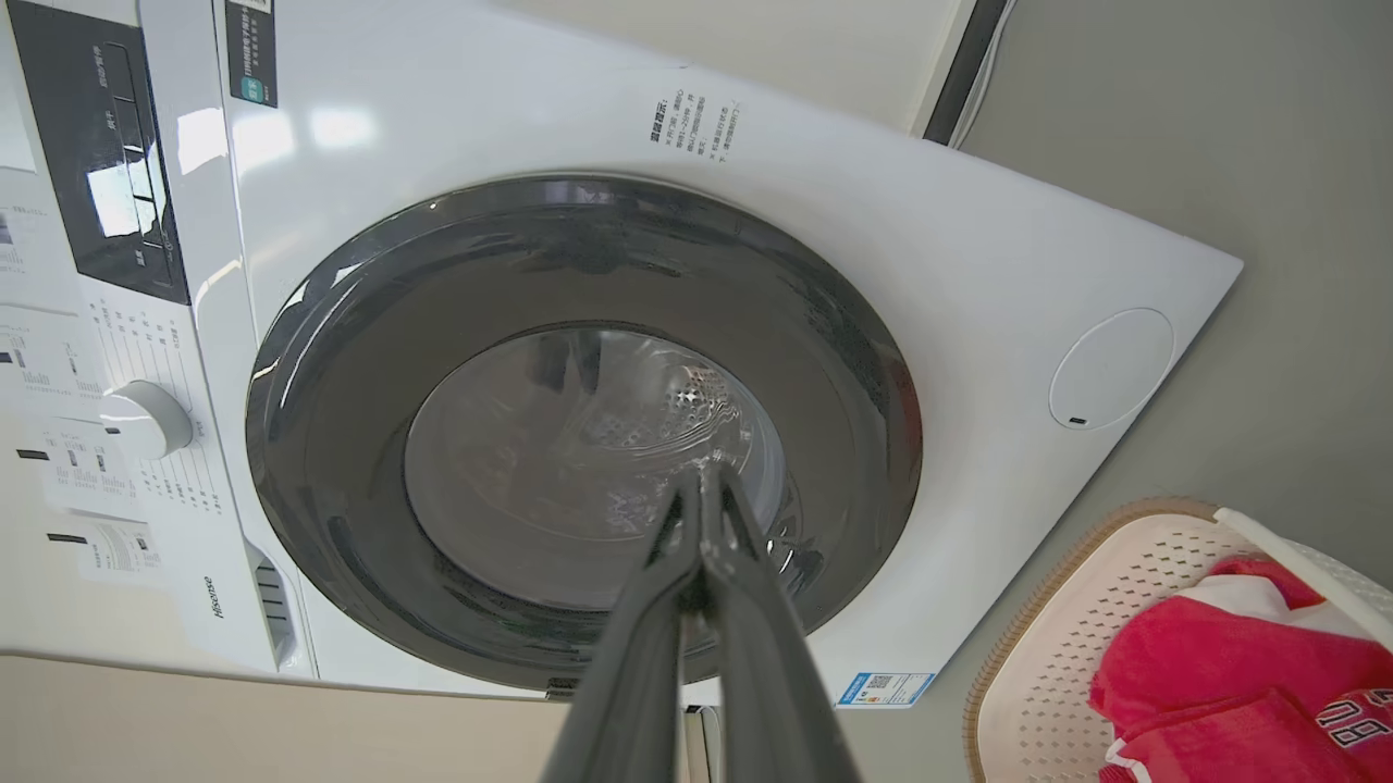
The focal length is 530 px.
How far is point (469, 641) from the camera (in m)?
0.43
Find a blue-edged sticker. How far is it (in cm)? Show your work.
Pixel: (877, 688)
Edge pixels: (846, 690), (924, 690)
Span in pixels = 924 - 846 = 78 px
Actual span: about 8.8 cm
Depth = focal length * actual span / span in pixels = 530 * 8.8 / 78 = 59.8 cm
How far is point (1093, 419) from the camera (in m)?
0.41
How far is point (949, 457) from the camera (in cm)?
41.5
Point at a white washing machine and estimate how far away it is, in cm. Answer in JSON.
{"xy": [544, 273], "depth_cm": 28.1}
